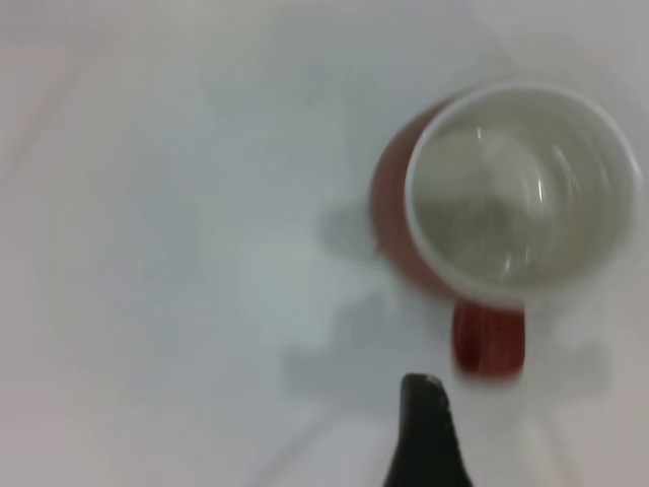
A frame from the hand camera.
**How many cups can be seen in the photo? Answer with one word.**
One

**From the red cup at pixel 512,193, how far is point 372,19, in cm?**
10.3 cm.

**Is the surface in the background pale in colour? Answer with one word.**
Yes

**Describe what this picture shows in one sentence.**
A blurry view from above shows a red mug with a whitish inside on a pale surface, with a dark gripper finger poking in from the bottom edge.

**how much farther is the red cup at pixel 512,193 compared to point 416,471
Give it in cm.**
19.2 cm.

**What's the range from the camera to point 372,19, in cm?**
28.9 cm.

